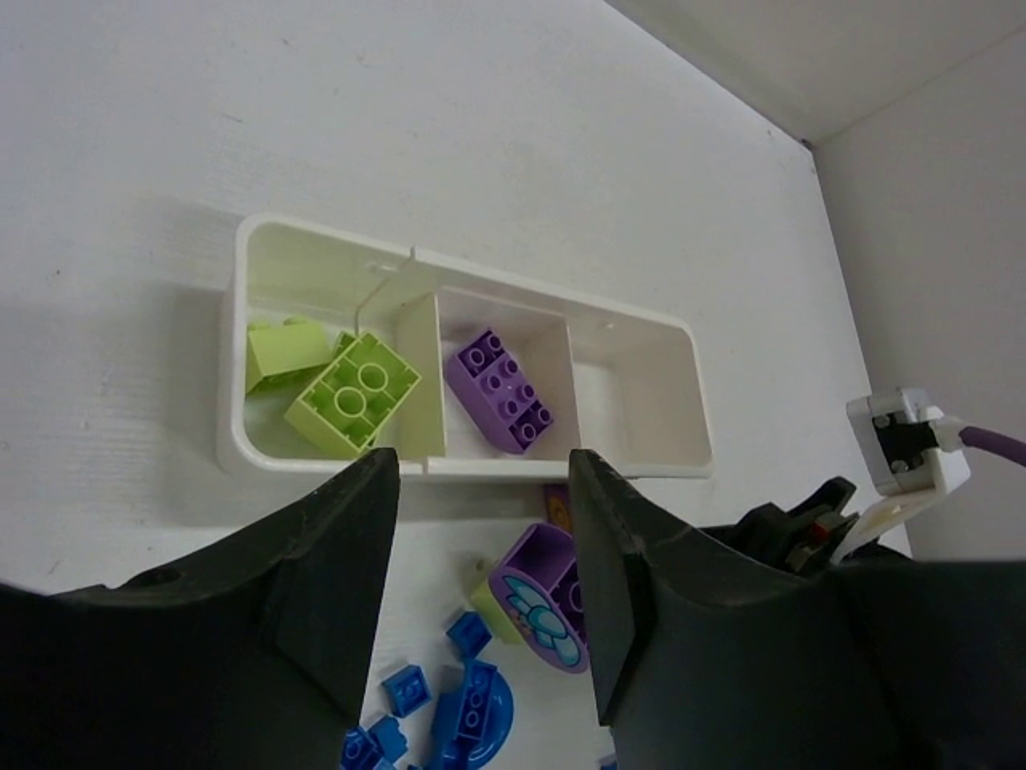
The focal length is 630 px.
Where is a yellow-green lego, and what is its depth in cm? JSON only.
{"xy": [350, 400], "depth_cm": 25.3}
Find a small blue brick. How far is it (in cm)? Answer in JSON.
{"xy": [407, 690], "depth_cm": 27.3}
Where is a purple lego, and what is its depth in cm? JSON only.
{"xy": [486, 377], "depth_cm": 32.0}
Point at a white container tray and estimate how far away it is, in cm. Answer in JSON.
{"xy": [611, 368], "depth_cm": 42.1}
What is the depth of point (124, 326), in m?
0.25
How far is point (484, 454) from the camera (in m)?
0.34
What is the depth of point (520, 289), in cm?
30.9
